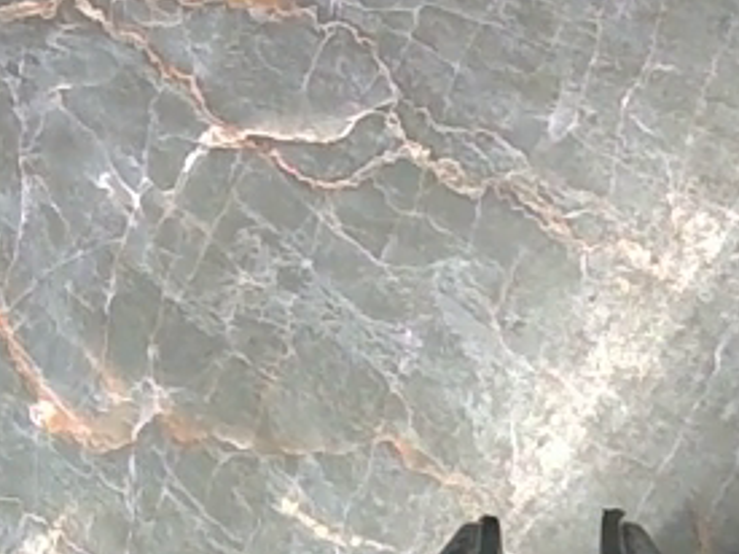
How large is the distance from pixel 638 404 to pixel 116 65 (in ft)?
0.402

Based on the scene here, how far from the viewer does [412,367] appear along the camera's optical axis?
196mm

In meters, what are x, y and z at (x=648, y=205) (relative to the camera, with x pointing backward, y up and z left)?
(-0.176, 0.011, -0.043)

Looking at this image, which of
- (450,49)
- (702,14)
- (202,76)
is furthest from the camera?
(202,76)

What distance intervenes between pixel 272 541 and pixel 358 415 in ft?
0.095

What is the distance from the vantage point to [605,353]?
177mm

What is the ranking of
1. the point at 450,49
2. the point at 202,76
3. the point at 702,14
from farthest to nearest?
the point at 202,76
the point at 450,49
the point at 702,14

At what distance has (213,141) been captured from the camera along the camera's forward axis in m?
0.222

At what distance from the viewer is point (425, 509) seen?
0.630 feet

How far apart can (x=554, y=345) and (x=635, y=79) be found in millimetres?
43

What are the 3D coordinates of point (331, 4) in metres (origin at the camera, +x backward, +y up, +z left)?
(-0.211, 0.046, 0.005)

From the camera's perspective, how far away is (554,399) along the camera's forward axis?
18.1 centimetres

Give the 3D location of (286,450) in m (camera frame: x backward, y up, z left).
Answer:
(-0.208, -0.031, 0.014)

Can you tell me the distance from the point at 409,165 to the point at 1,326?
0.098 metres

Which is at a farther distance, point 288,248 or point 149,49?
point 149,49

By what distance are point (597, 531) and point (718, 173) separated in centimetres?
5.8

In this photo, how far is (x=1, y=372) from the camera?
0.812 ft

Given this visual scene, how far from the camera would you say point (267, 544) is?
0.685 feet

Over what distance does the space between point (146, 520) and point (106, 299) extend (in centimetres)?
4.3

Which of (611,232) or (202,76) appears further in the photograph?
(202,76)

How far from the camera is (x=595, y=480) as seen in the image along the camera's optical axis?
0.176 m

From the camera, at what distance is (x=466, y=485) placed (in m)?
0.188

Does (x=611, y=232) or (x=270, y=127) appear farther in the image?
(x=270, y=127)
